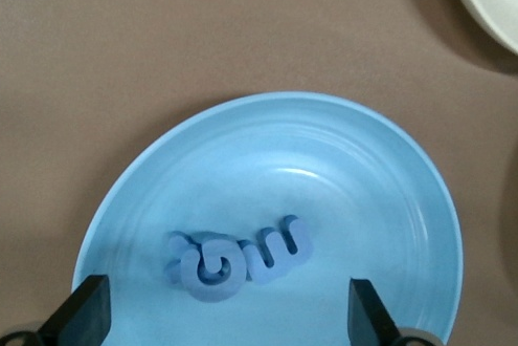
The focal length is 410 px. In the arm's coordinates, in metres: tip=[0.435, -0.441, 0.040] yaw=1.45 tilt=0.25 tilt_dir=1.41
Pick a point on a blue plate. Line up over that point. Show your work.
Blue plate: at (257, 159)
Where the gripper would land: (218, 270)
Offset right in the image: about 0.024 m
Offset up in the image: about 0.050 m
Image right, in the arm's axes = (cos(yaw), sin(yaw)) = (cos(1.45), sin(1.45)) = (0.121, 0.993)
Image up, in the arm's axes = (-sin(yaw), cos(yaw)) = (-0.993, 0.121)
Move = offset right * image right + offset up * image up = 0.024 * (0.121, 0.993) + 0.050 * (-0.993, 0.121) = (-0.047, 0.030) m
Goal = tip + move = (0.435, -0.441) + (-0.047, 0.030) = (0.388, -0.411) m
Distance to move = sqrt((-0.047)^2 + 0.030^2) = 0.056 m
Already lined up (within 0.02 m)? 0.056 >= 0.02, so no
